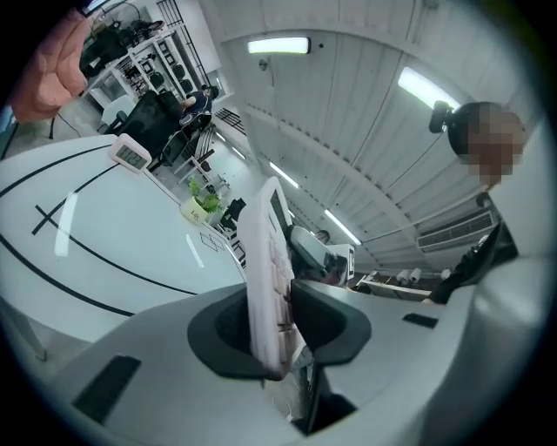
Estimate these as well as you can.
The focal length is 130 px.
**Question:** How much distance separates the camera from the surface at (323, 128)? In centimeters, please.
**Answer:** 199.2 centimeters

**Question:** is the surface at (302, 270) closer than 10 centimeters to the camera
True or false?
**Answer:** False

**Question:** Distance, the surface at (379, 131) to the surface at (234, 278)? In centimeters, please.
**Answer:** 223.0 centimeters

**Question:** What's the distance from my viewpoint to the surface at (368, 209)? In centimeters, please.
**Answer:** 254.2 centimeters

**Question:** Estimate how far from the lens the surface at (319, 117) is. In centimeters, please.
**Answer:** 185.4 centimeters

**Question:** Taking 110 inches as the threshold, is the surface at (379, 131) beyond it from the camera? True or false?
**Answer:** False

